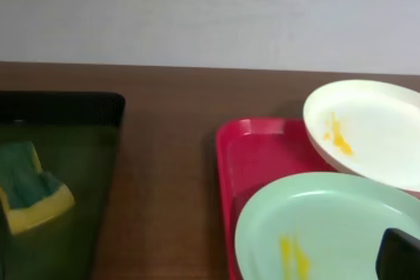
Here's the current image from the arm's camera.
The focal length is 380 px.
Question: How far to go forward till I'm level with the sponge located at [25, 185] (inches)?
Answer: 7.8 inches

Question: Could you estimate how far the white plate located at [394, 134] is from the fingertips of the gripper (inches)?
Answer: 16.6 inches

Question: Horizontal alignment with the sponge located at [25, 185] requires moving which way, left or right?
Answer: left

